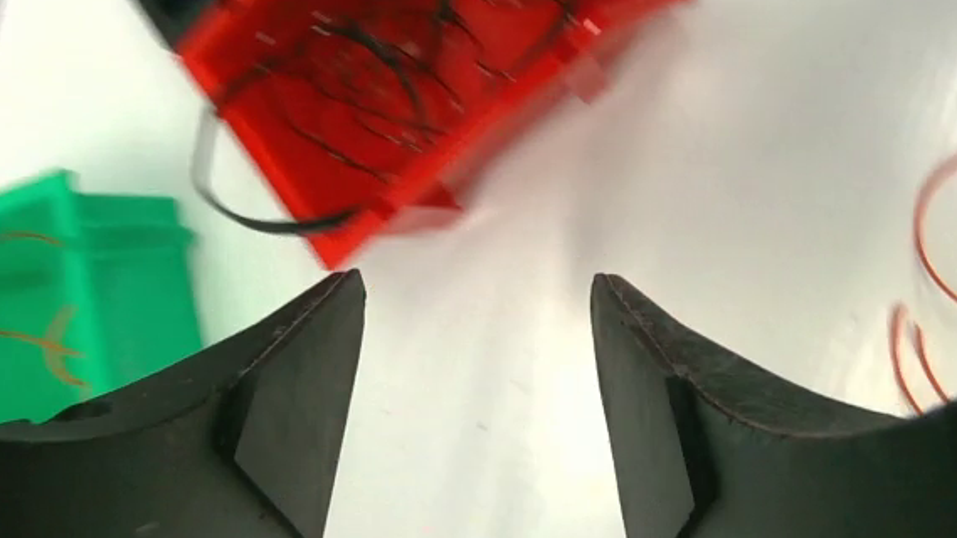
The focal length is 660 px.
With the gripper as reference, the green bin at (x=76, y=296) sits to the left.
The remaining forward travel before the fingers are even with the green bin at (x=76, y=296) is 7 centimeters.
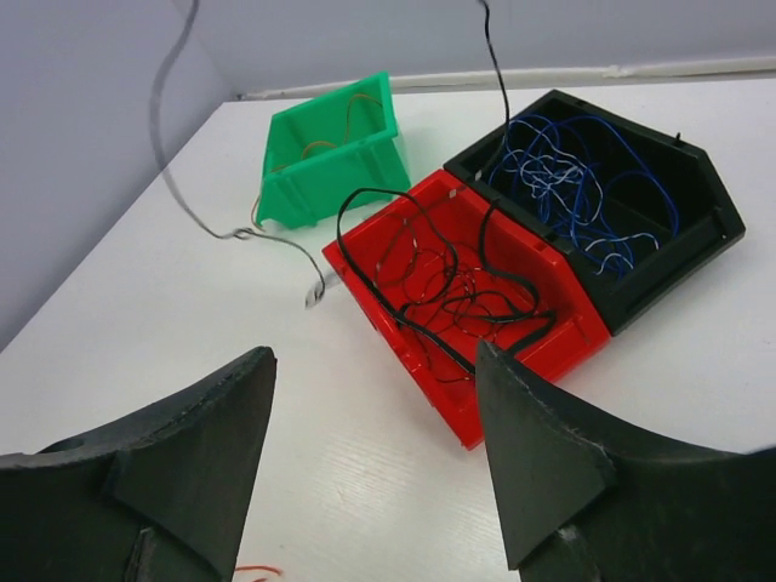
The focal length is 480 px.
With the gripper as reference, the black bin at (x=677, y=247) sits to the right.
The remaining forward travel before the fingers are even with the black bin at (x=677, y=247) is 15 centimeters.
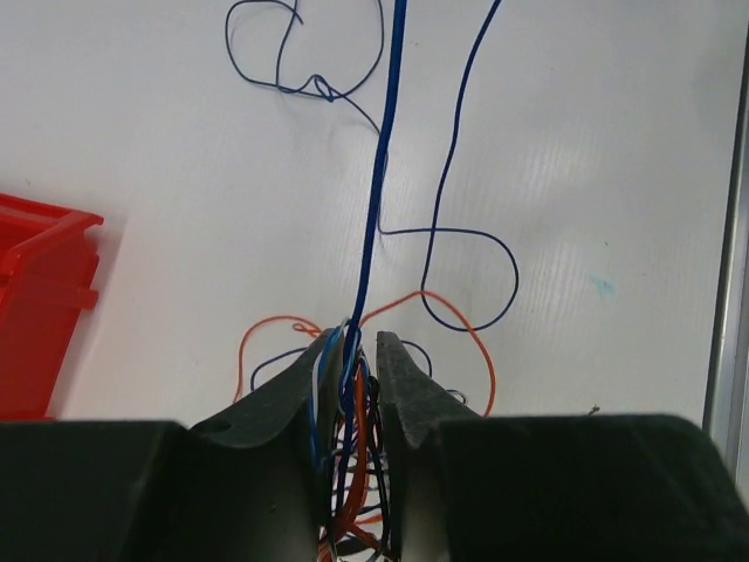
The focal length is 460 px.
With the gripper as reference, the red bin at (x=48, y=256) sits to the left.
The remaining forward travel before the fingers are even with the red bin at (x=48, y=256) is 11 centimeters.
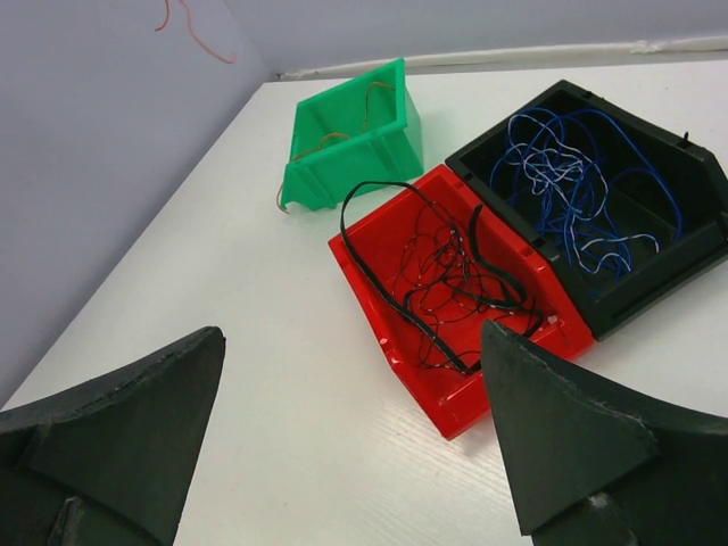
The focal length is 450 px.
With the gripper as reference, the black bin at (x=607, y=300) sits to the right.
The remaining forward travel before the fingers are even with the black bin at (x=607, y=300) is 9 centimeters.
